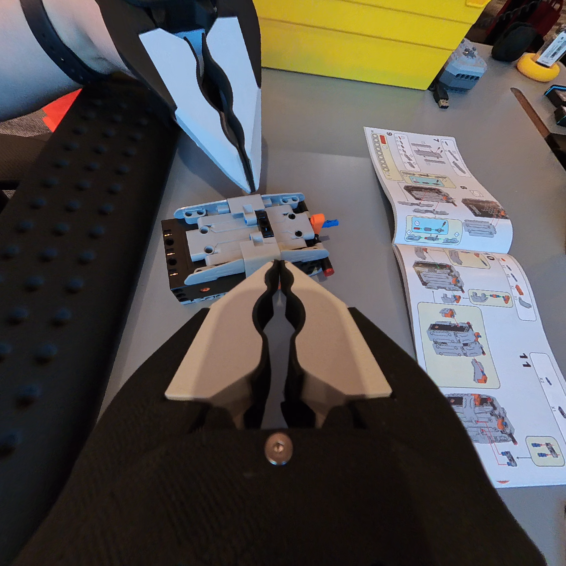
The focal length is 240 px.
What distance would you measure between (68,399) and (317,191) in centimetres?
25.1

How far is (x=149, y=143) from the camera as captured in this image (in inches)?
8.61

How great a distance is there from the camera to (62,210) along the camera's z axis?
178mm

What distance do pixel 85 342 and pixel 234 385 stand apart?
0.132m

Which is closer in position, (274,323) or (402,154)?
(274,323)

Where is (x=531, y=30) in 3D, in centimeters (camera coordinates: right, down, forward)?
(42.6, -43.2, 40.7)

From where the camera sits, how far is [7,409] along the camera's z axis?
0.124 meters

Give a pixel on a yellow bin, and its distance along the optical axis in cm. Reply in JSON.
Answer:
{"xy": [352, 39], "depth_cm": 30.4}

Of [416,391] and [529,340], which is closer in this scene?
[416,391]

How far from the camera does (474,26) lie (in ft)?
7.977

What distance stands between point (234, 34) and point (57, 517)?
0.750 ft

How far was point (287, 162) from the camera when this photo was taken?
0.260 meters

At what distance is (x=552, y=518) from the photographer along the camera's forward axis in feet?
0.499

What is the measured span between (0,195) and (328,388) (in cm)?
53.9

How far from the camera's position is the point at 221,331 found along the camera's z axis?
0.084 metres

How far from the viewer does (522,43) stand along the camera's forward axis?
1.368 ft

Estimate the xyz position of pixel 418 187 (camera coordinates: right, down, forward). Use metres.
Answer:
(0.144, -0.102, 0.254)

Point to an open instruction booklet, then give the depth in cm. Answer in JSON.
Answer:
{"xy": [459, 275], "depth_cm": 21.5}

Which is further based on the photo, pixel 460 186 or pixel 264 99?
pixel 264 99
